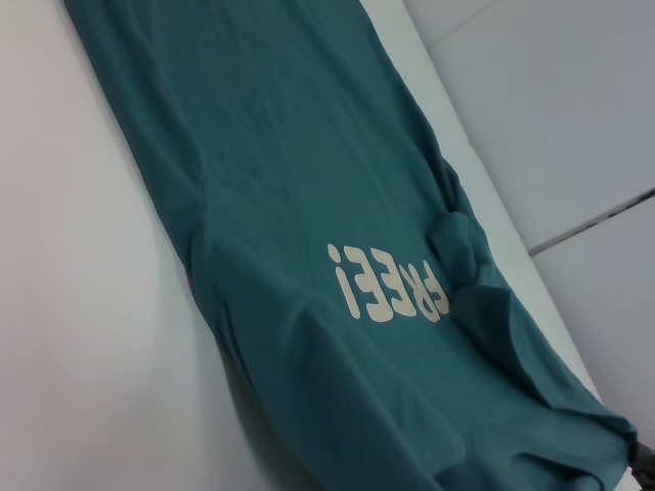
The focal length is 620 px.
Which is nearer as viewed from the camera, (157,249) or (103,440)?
(103,440)

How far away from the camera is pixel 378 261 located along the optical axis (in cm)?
41.8

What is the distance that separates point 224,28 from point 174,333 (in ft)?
0.79

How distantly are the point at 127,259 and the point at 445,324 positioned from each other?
11.11 inches

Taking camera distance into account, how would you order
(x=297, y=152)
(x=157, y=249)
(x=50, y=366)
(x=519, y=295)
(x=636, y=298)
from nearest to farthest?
(x=50, y=366)
(x=157, y=249)
(x=297, y=152)
(x=519, y=295)
(x=636, y=298)

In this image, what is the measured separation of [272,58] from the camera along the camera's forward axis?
43.9 centimetres

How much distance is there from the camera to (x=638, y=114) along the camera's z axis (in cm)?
84.8

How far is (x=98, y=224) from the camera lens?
232 millimetres

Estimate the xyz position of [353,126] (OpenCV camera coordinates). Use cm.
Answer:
(2.7, -10.1, 50.6)

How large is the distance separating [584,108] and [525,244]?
0.679 feet

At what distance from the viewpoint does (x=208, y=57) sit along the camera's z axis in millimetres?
362

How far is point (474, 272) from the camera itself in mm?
519

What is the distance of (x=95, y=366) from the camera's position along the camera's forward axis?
200 millimetres

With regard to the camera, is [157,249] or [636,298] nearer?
[157,249]

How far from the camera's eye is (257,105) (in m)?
0.39

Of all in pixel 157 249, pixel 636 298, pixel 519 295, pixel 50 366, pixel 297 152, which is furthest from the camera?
pixel 636 298

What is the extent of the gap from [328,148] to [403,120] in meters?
0.19

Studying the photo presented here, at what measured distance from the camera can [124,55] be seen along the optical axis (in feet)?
0.94

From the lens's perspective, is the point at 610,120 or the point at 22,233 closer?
the point at 22,233

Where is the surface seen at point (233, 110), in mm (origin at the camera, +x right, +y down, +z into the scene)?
(-49, -79, 356)

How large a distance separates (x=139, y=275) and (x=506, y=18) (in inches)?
34.74

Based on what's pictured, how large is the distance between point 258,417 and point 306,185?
0.562ft

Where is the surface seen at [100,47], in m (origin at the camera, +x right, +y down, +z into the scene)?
(-0.096, -0.089, 0.276)
